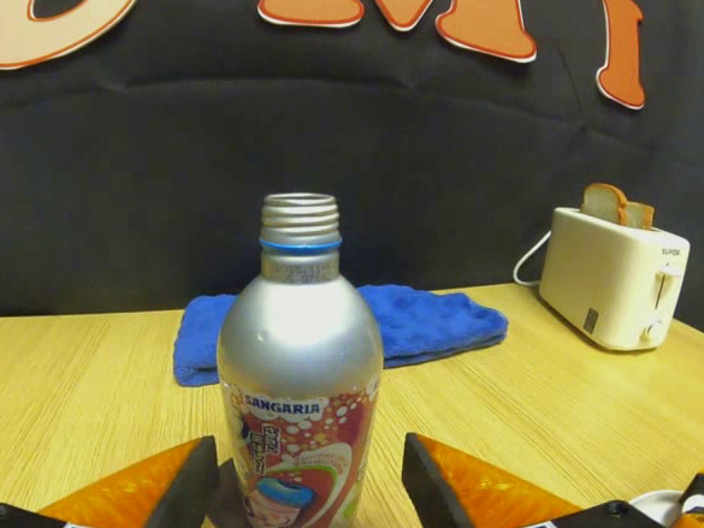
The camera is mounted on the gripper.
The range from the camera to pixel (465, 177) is 48.7 cm.
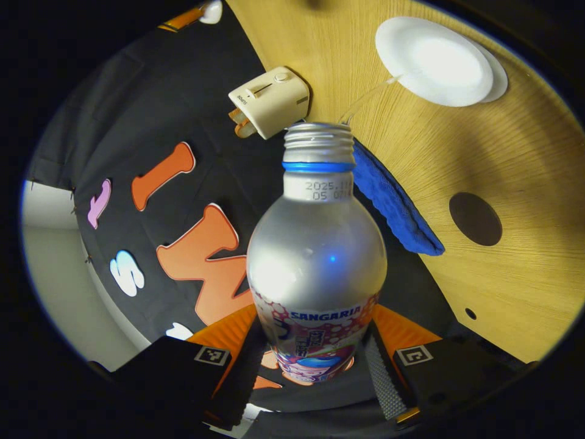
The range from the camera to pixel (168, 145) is 51.1 cm.
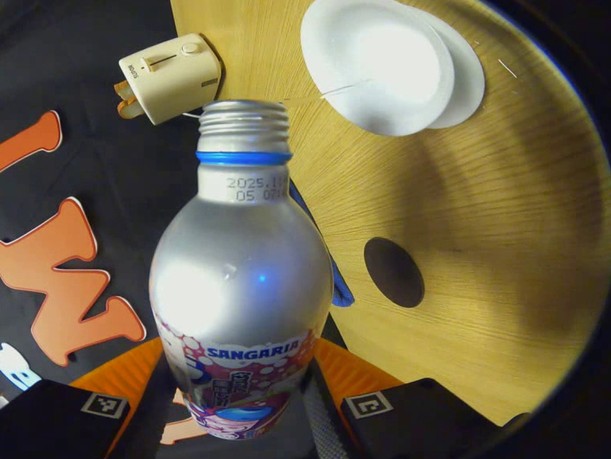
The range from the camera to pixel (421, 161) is 18.3 cm.
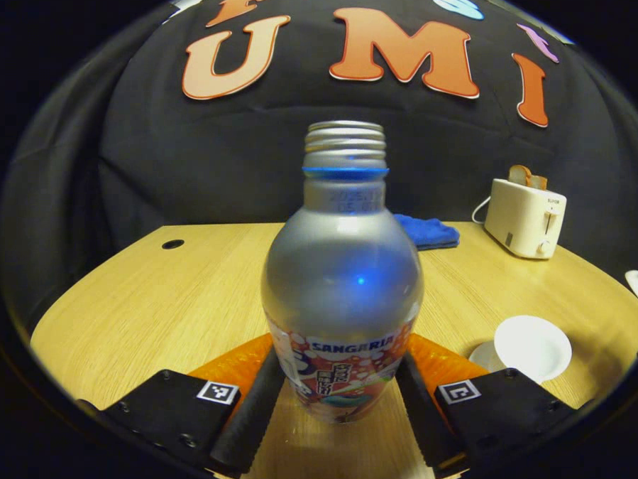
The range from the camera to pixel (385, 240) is 7.7 cm.
